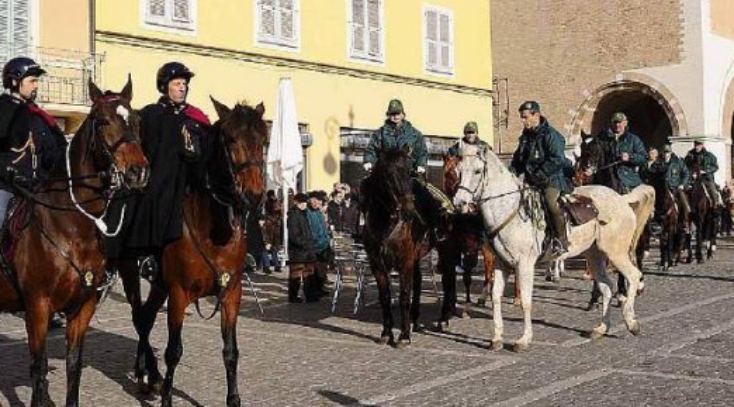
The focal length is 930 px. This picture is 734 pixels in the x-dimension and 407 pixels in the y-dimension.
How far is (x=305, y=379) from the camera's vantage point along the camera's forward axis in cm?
847

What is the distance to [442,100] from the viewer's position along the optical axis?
2775 centimetres

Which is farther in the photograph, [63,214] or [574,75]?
[574,75]

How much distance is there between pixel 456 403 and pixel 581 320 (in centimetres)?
496

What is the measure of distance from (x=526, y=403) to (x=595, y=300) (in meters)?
6.03

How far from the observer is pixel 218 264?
6.98m

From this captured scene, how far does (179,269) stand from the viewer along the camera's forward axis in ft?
23.1

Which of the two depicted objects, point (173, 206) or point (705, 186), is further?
point (705, 186)

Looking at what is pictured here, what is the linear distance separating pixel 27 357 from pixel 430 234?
479 cm

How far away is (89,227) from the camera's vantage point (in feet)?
21.2

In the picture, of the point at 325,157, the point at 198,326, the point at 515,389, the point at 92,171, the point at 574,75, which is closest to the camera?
the point at 92,171

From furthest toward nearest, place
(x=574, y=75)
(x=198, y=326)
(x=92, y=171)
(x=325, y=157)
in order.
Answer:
(x=574, y=75) > (x=325, y=157) > (x=198, y=326) > (x=92, y=171)

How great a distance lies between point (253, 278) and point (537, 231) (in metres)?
9.21

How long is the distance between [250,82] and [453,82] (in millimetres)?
7964

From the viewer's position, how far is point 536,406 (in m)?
7.23

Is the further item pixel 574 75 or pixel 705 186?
pixel 574 75

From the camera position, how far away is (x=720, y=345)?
32.2 feet

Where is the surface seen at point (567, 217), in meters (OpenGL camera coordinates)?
(2.31, -0.16, -10.75)

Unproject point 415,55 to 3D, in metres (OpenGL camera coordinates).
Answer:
(1.40, 4.25, -26.81)

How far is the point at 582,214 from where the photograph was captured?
1088 centimetres

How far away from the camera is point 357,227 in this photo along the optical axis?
11474mm

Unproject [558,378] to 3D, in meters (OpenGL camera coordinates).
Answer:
(1.71, -1.56, -8.29)

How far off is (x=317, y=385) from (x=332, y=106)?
1670 centimetres
